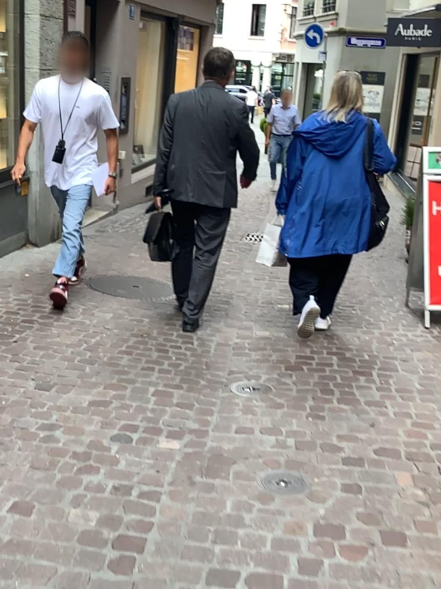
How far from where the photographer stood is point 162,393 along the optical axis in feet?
12.1

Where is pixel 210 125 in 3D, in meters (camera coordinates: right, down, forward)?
(-0.06, -0.97, 4.49)

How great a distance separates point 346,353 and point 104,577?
252 centimetres

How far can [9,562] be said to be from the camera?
2.27 metres

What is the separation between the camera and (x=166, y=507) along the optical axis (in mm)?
2674

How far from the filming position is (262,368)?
4.16 meters

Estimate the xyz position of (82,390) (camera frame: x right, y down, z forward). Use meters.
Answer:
(-0.64, 0.44, 3.64)

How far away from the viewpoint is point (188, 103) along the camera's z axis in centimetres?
451

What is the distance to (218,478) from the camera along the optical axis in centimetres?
291

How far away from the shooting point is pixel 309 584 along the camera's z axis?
7.57 feet

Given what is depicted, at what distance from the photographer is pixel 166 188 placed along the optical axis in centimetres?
466

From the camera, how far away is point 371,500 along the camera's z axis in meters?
2.82

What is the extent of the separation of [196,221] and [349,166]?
950 mm

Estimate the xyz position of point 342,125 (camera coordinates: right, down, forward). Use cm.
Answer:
(70, -96, 446)
